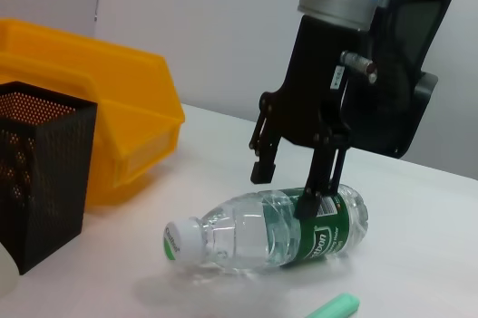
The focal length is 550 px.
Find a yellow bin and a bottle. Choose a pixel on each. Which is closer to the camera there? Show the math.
Yellow bin: at (140, 113), depth ≈ 57.9 cm
Bottle: at (252, 232), depth ≈ 41.2 cm
Comparison: 41.2 < 57.9
Answer: bottle
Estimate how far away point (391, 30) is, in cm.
204.6
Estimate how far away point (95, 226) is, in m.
0.457
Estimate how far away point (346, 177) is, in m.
0.688
